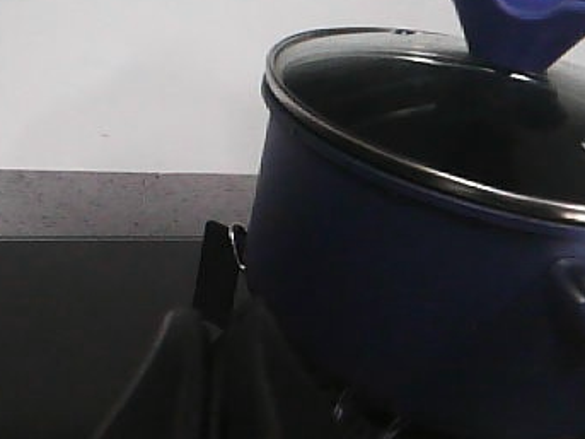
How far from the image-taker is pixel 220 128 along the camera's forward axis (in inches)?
21.83

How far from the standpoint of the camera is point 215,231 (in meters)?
0.371

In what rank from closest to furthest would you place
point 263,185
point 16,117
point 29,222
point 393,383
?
point 393,383
point 263,185
point 29,222
point 16,117

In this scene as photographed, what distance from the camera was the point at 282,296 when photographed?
286 mm

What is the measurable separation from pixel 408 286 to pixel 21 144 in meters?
0.339

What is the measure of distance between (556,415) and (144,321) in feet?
0.687

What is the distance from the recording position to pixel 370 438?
0.284 metres

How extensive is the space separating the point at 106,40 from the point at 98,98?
0.038 m

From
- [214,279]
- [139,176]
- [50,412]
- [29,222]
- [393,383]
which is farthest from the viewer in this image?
[139,176]

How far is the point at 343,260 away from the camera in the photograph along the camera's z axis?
25.9 cm

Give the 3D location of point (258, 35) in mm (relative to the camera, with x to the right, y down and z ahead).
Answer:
(-21, -118, 530)

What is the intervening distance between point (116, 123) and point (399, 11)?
0.202m

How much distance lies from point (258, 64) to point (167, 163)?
0.089 metres

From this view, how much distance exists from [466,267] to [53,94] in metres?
0.341

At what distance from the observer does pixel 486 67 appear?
0.285 metres

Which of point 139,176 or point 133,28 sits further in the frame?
point 139,176

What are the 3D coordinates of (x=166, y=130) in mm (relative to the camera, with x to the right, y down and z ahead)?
(-82, -58, 542)

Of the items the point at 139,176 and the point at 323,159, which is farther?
the point at 139,176

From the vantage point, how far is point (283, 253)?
0.921 feet

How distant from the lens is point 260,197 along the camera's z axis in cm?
29.7

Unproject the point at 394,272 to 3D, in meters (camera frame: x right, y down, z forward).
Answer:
(0.029, 0.015, 0.249)

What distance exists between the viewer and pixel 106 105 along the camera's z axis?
0.518 metres

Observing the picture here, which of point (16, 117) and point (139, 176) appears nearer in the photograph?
point (16, 117)
